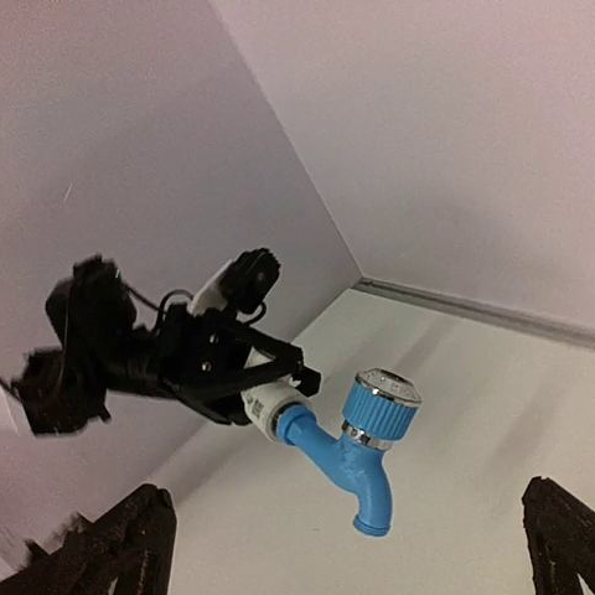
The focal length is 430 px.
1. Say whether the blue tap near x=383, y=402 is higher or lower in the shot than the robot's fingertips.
higher
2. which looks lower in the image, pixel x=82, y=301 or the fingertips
the fingertips
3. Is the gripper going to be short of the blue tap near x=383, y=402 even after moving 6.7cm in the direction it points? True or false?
true
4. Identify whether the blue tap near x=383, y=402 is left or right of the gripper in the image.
right
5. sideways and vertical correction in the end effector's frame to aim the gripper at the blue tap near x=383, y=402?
right by 1.8cm and down by 5.7cm
